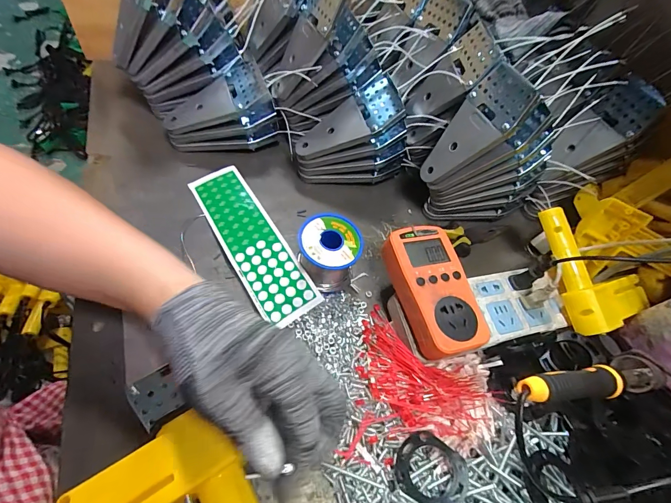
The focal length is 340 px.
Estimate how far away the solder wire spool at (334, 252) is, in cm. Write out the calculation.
Edges: (330, 212), (330, 292)
Actual size ≈ 8.6 cm
Apparent size = 292 - 212 = 80 px
Distance from the camera = focal length · actual size / apparent size = 340 · 8.6 / 80 = 36.5 cm
